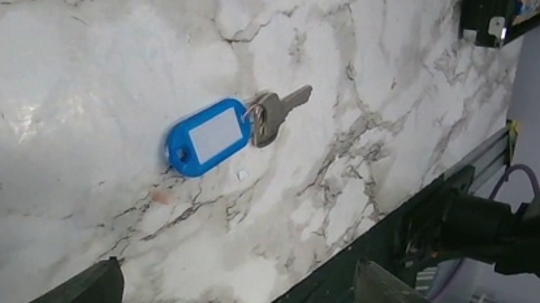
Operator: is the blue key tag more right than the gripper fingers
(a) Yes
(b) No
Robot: b
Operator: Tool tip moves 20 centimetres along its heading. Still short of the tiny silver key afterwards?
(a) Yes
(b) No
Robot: b
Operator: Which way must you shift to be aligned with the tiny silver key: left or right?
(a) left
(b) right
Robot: b
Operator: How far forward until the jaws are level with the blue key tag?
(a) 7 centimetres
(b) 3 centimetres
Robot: a
